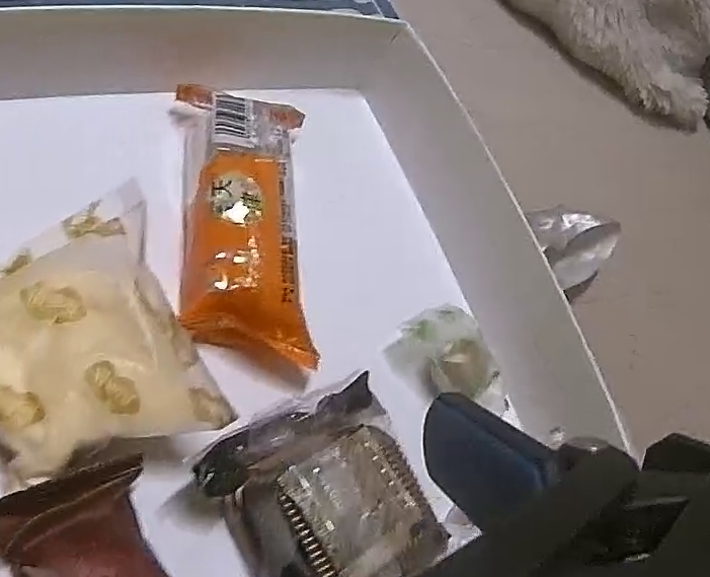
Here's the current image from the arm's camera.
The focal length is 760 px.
Is the white shallow box seen at (471, 133) nearer to the camera than the spot at (257, 386), or the other way round? The spot at (257, 386)
For this image, determine the depth of the pale yellow packet seen at (76, 361). Give it in m. A rough figure will do. 0.23 metres
Locate a brown packet and estimate the distance from the camera (m). (91, 544), 0.22 metres
